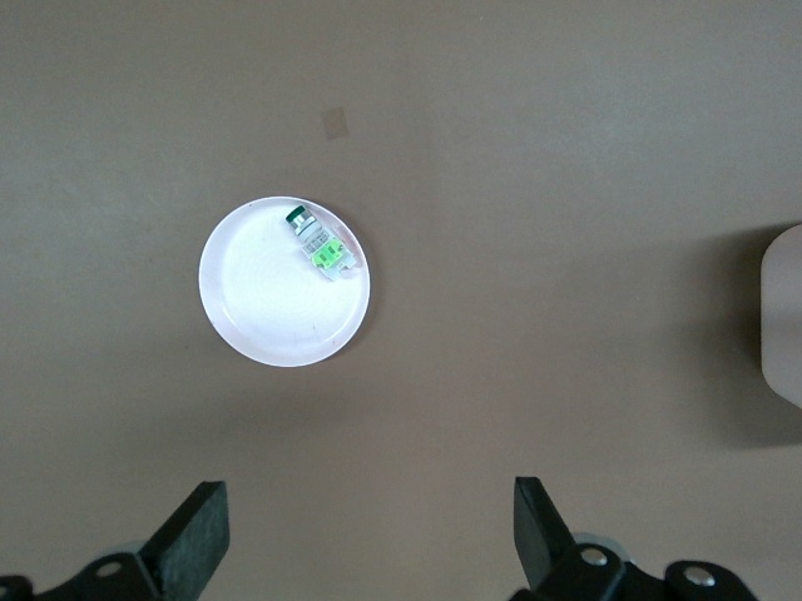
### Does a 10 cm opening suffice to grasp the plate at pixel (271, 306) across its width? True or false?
False.

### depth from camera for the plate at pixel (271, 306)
Around 54.3 cm.

